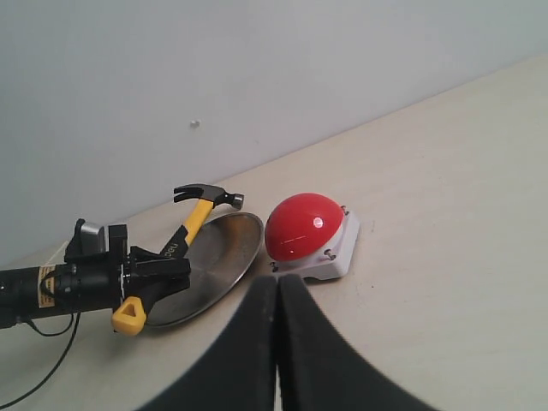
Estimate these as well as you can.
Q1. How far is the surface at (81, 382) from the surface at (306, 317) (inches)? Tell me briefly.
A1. The straight-line distance between the surface at (81, 382) and the surface at (306, 317) is 21.4 inches.

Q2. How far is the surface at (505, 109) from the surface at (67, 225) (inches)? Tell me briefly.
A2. The straight-line distance between the surface at (505, 109) and the surface at (67, 225) is 38.5 inches.

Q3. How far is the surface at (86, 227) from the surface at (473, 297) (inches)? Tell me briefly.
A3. The straight-line distance between the surface at (86, 227) and the surface at (473, 297) is 15.0 inches.

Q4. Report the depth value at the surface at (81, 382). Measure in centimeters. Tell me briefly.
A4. The range from the camera to the surface at (81, 382) is 52.7 centimeters.

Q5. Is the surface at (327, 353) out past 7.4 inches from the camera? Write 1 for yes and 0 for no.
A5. 0

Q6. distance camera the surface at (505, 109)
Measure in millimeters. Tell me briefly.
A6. The surface at (505, 109) appears at a camera distance of 513 millimeters.

